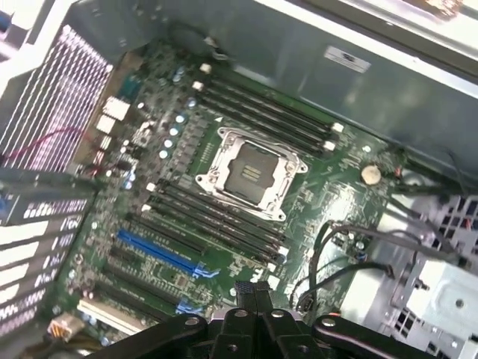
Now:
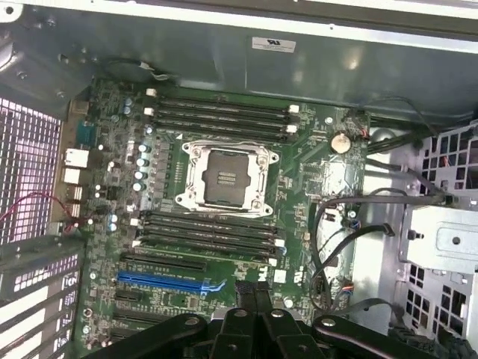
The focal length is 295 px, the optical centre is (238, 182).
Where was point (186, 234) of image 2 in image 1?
[195, 214]
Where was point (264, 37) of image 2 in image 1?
[341, 49]
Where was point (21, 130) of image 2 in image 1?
[75, 65]
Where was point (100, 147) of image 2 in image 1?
[140, 105]
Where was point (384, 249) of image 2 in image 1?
[379, 288]
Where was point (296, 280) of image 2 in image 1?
[286, 292]
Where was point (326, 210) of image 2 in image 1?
[336, 234]
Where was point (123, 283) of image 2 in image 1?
[121, 241]
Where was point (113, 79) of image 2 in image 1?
[172, 44]
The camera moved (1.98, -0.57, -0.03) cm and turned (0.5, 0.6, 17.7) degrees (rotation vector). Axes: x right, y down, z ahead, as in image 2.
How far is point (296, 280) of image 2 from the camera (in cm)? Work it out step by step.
Match in image 1: (286, 292)
Lens distortion: small
Corrected for the turn = (286, 292) rotated by (-0.5, -0.6, -17.7) degrees = (315, 275)
Shift in x = 315 - 296 = 19 px
Pixels from centre = 315 - 238 = 77 px
Depth = (focal length × move right - pixels from centre × move ahead) / shift = (295 × 1.98 - 77 × (-0.03)) / 19 = (584.1 - (-2.31)) / 19 = 586.41 / 19 = 30.9 cm
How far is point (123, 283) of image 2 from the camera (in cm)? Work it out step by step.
Match in image 1: (121, 241)
Lens distortion: small
Corrected for the turn = (121, 241) rotated by (-0.5, -0.6, -17.7) degrees = (141, 277)
Shift in x = 141 - 123 = 18 px
Pixels from centre = 141 - 238 = -97 px
Depth = (focal length × move right - pixels from centre × move ahead) / shift = (295 × 1.98 - (-97) × (-0.03)) / 18 = (584.1 - 2.91) / 18 = 581.19 / 18 = 32.3 cm
